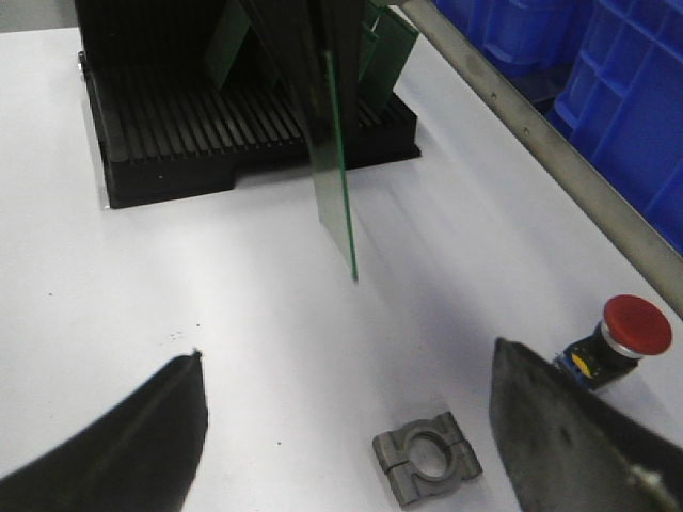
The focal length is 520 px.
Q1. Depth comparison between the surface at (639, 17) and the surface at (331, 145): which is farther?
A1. surface at (639, 17)

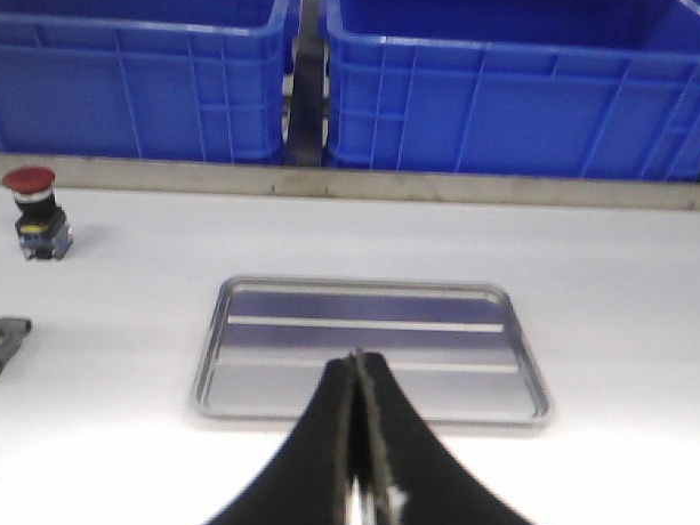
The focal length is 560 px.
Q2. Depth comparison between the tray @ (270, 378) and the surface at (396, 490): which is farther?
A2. tray @ (270, 378)

